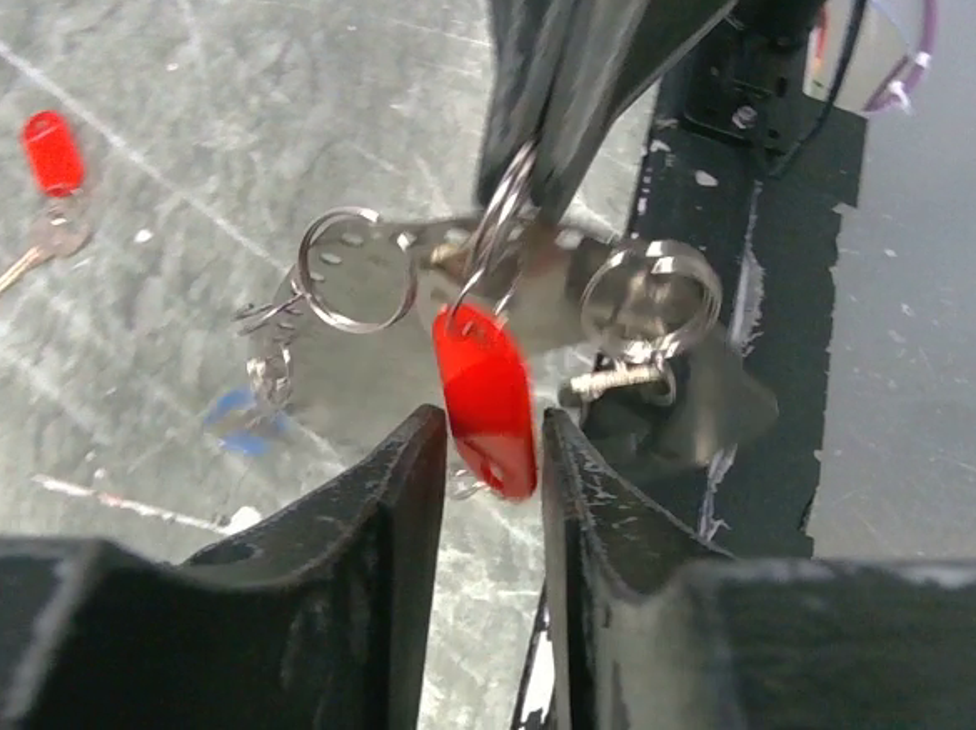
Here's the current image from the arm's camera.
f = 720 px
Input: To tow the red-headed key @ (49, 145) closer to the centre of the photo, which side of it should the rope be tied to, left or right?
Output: right
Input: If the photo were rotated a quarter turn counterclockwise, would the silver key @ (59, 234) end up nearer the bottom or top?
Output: bottom
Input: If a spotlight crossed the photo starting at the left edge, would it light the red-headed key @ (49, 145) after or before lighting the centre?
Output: before
